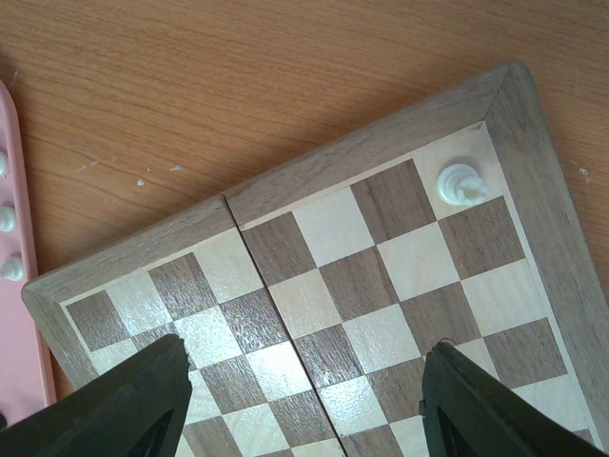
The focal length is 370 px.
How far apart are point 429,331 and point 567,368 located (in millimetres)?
65

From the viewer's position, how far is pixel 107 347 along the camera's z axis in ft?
0.702

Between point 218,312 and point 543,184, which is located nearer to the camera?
point 543,184

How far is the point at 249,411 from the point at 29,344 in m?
0.163

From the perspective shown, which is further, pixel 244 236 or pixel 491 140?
pixel 244 236

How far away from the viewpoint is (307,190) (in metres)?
0.175

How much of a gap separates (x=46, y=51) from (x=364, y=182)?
0.194 metres

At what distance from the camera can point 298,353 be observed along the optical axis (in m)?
0.193

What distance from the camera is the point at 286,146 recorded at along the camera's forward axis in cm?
19.8

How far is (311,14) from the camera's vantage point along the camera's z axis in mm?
182

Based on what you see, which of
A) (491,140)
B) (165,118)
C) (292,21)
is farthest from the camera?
(165,118)

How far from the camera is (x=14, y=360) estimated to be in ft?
0.837

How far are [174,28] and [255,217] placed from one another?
110mm

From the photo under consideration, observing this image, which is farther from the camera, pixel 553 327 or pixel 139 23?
pixel 139 23

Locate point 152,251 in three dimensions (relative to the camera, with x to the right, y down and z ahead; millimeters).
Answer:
(-80, 13, 195)

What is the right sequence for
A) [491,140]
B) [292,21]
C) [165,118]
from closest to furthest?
[491,140]
[292,21]
[165,118]

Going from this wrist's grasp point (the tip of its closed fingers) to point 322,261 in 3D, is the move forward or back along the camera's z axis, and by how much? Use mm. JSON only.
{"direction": "forward", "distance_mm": 86}

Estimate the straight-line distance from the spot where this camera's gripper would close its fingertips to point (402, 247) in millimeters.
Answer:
93

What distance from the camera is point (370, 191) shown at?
0.171m

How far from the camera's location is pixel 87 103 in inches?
8.30

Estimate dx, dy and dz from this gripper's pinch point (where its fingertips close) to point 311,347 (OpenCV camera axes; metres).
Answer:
(0.002, 0.027, 0.096)

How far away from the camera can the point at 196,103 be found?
0.658 ft

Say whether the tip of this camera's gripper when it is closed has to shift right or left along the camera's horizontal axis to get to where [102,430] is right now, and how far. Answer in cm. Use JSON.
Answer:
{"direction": "left", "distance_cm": 3.2}

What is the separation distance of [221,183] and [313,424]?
14.1 centimetres

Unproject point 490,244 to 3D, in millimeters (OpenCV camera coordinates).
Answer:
(84, 7, 167)

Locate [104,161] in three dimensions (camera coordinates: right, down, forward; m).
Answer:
(-0.118, -0.039, 0.217)

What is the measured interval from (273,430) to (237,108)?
0.583 feet
